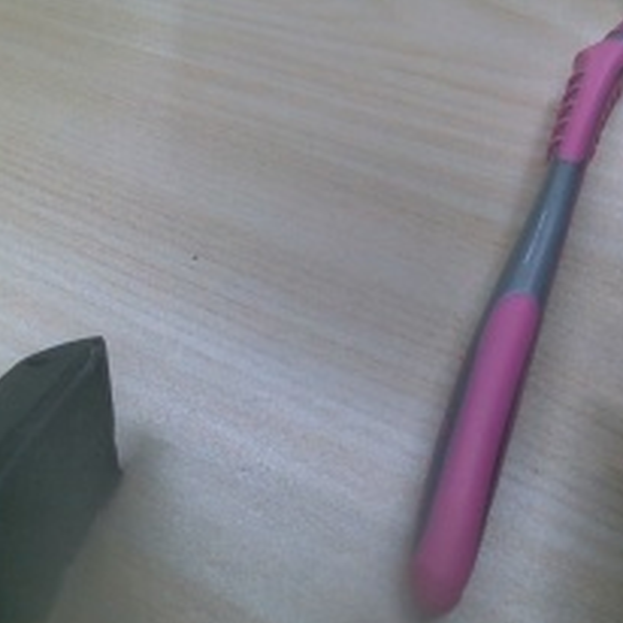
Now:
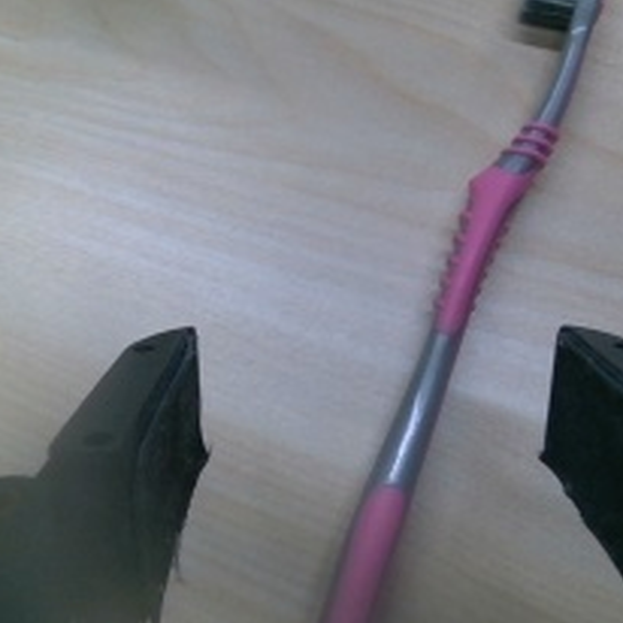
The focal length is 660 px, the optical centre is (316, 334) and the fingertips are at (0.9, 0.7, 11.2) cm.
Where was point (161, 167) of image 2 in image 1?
[264, 47]
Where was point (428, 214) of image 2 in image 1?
[530, 95]
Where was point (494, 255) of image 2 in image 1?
[605, 125]
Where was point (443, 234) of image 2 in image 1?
[546, 110]
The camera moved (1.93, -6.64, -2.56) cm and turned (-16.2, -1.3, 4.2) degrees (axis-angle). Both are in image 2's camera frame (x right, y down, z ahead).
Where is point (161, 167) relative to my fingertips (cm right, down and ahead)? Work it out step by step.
In image 1: (264, 47)
Lens distortion: small
Corrected for the turn = (264, 47) rotated by (16.2, 1.3, -4.2) degrees = (238, -207)
Disparity in y = -207 - 167 = -374 px
Pixels from centre = -207 - 334 = -541 px
Depth = (focal length · move down - pixels from centre · move ahead) / disparity = (660 · (-6.64) - (-541) · (-2.56)) / (-374) = (-4382.4 - 1384.96) / (-374) = -5767.36 / (-374) = 15.4 cm
Right of the camera = (x - centre x) · depth / focal length = (161 - 316) · 15.4 / 660 = -3.6 cm
Down from the camera = (y - centre y) · depth / focal length = (167 - 334) · 15.4 / 660 = -3.9 cm
Offset = (right, down, depth) - fingertips = (-3.6, -3.9, 15.4) - (0.9, 0.7, 11.2) = (-4.5, -4.6, 4.2) cm
Between the fingers? no
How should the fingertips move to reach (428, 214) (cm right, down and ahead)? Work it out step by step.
In image 1: (530, 95)
Lens distortion: small
Corrected for the turn = (530, 95) rotated by (16.2, 1.3, -4.2) degrees = (556, -170)
Disparity in y = -170 - 214 = -384 px
Pixels from centre = -170 - 334 = -504 px
Depth = (focal length · move down - pixels from centre · move ahead) / disparity = (660 · (-6.64) - (-504) · (-2.56)) / (-384) = (-4382.4 - 1290.24) / (-384) = -5672.64 / (-384) = 14.8 cm
Right of the camera = (x - centre x) · depth / focal length = (428 - 316) · 14.8 / 660 = 2.5 cm
Down from the camera = (y - centre y) · depth / focal length = (214 - 334) · 14.8 / 660 = -2.7 cm
Offset = (right, down, depth) - fingertips = (2.5, -2.7, 14.8) - (0.9, 0.7, 11.2) = (1.6, -3.4, 3.6) cm
Between the fingers? no
